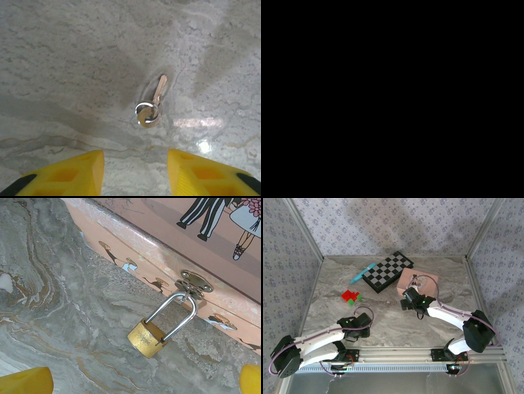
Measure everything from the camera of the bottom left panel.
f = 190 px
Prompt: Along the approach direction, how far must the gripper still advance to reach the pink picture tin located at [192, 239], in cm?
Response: About 5.1 cm.

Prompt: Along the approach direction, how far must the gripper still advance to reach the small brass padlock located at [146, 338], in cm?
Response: About 6.6 cm.

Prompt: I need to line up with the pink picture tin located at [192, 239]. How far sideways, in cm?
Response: 2.8 cm right.

